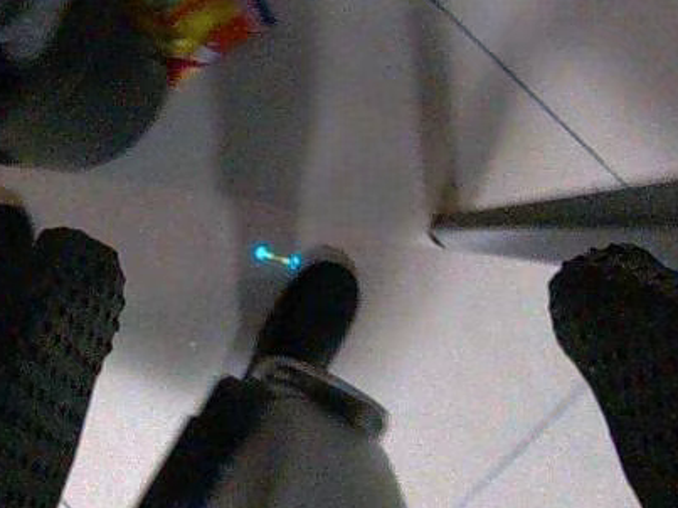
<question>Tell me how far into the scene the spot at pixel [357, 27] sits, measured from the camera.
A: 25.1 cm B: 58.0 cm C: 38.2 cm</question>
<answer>B</answer>
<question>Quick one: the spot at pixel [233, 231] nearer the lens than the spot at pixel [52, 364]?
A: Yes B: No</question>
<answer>B</answer>
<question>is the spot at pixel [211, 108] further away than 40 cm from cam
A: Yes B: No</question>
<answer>A</answer>
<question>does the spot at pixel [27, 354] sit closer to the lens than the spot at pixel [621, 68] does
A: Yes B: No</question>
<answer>A</answer>
